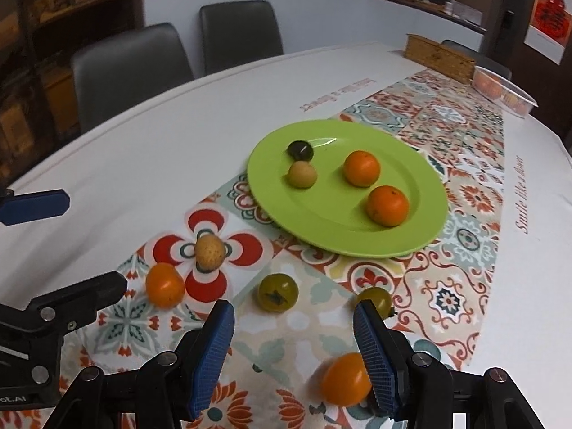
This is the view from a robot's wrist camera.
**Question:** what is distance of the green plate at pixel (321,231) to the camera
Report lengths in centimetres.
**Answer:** 23.2 cm

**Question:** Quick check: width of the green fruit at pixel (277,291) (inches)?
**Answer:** 1.1 in

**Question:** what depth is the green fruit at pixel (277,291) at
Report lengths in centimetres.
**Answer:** 18.6 cm

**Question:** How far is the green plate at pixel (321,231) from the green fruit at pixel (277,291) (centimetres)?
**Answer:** 7.1 cm

